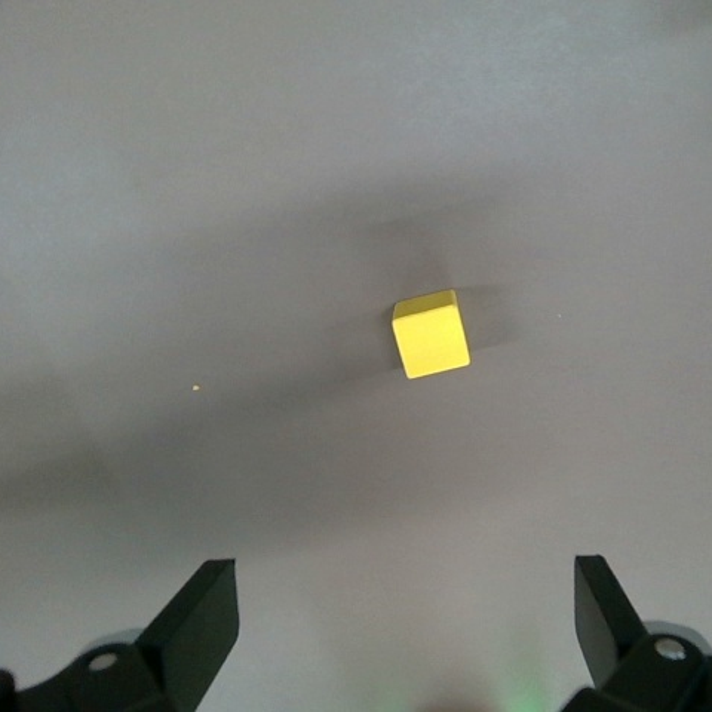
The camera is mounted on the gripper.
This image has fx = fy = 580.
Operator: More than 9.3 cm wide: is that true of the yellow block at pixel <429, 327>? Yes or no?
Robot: no
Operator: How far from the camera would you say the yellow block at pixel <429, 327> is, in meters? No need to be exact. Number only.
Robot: 0.42
